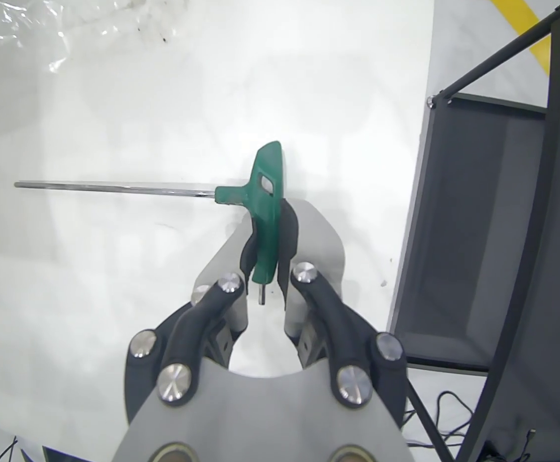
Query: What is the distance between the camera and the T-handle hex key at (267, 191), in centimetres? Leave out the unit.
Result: 12.2
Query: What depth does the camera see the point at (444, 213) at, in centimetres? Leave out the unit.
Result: 68.7
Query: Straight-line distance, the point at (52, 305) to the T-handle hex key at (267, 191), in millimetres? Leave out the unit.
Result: 189
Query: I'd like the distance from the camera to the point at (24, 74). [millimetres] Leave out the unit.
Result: 133
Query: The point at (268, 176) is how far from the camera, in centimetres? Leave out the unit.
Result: 12.0
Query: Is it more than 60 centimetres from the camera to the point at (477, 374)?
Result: Yes.
